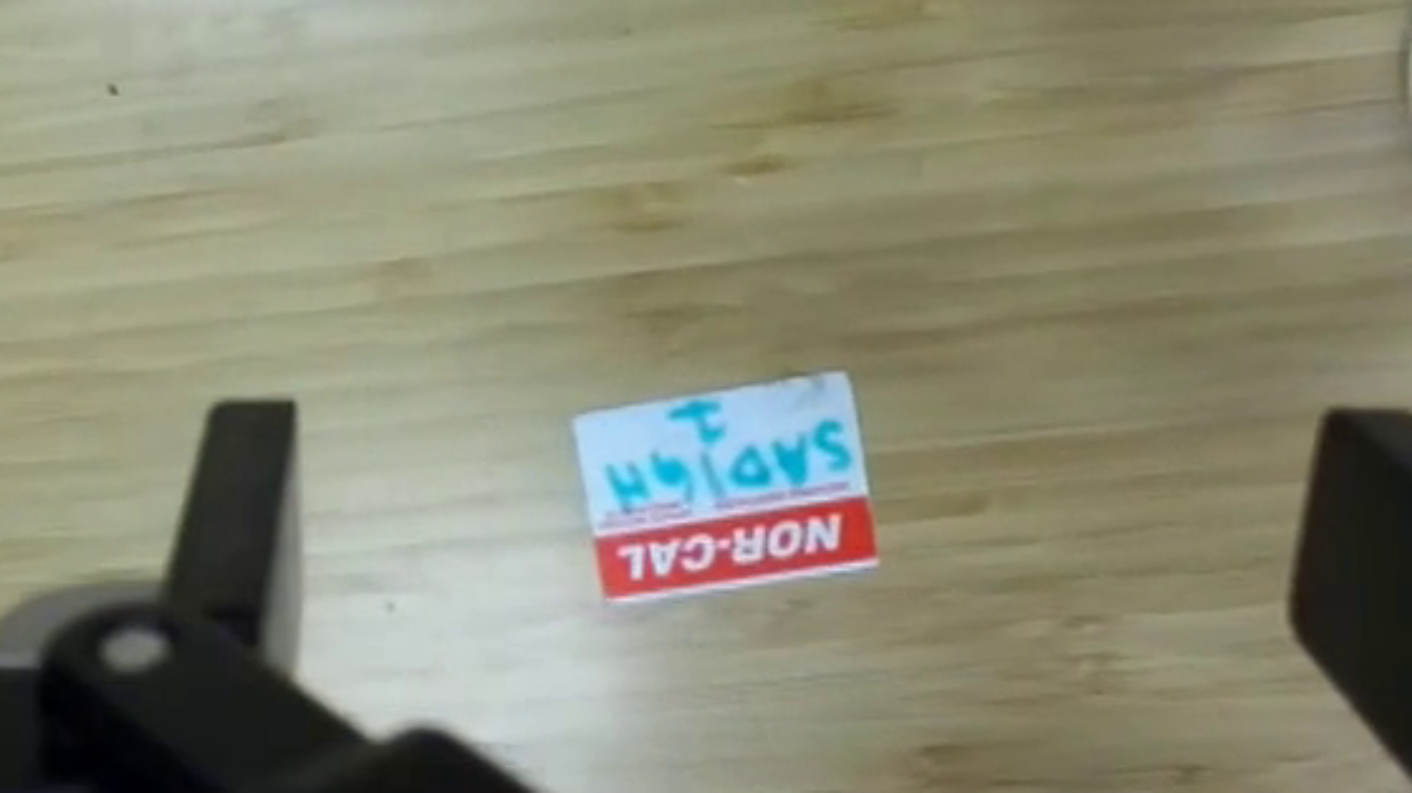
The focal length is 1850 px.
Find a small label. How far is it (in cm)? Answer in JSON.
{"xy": [728, 471], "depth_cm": 33.9}
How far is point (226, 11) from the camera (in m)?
0.33
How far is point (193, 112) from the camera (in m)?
0.33
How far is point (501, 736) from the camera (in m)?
0.35
